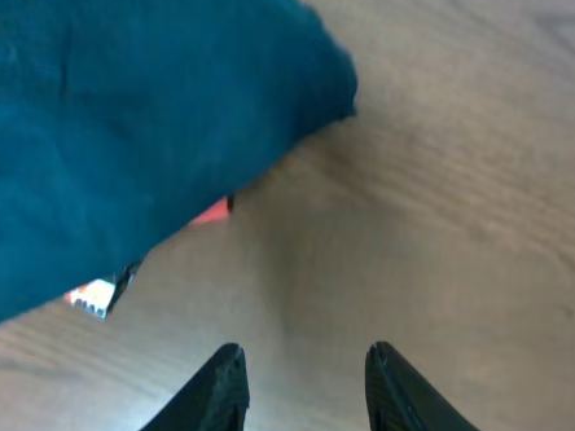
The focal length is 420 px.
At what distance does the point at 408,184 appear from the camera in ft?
1.122

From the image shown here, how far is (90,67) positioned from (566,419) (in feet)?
1.267

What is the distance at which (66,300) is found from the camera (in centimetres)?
29.4

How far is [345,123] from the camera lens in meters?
0.352

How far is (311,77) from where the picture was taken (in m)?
0.231

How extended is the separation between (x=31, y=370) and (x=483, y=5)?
0.489 meters

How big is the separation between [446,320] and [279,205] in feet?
0.508

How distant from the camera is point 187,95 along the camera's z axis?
20.6 cm

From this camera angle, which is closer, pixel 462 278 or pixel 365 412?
pixel 365 412

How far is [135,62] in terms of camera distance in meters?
0.202

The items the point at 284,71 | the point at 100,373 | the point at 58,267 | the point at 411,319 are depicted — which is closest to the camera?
the point at 58,267

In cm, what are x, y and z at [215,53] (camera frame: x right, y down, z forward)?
(-3.6, -8.1, 21.1)

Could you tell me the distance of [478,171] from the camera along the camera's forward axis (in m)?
0.351

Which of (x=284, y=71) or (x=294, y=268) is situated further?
(x=294, y=268)

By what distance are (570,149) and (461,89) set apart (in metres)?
0.112

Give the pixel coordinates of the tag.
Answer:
[211,215]

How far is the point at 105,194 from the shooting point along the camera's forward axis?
0.636ft

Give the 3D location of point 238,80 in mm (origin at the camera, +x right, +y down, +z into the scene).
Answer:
(-24, -68, 214)
